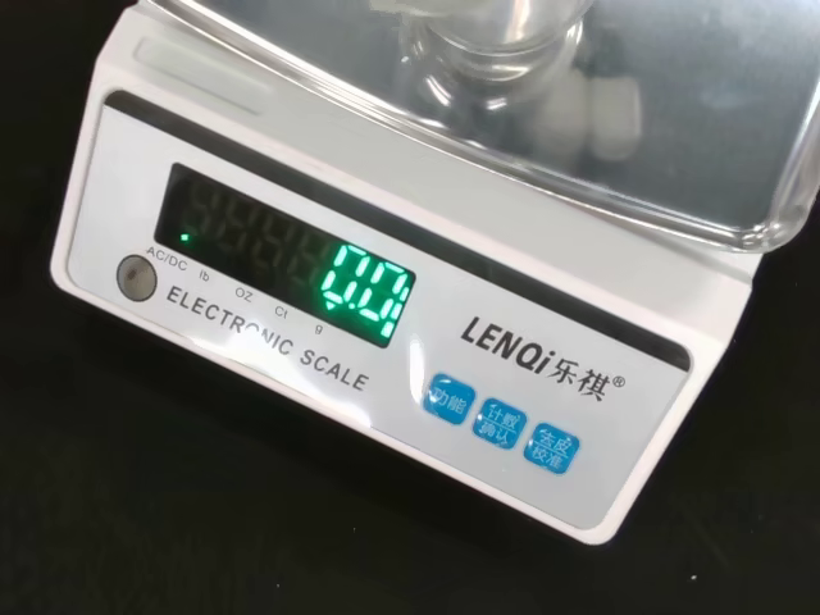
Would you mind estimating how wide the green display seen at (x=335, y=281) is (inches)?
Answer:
Roughly 1.0 inches.
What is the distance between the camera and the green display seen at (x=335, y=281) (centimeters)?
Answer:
Maybe 22.5 centimeters.
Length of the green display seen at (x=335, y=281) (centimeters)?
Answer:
around 7.6 centimeters
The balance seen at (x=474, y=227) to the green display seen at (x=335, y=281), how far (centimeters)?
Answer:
They're about 4.4 centimeters apart.
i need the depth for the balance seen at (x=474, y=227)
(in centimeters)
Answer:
It's 21.3 centimeters away.
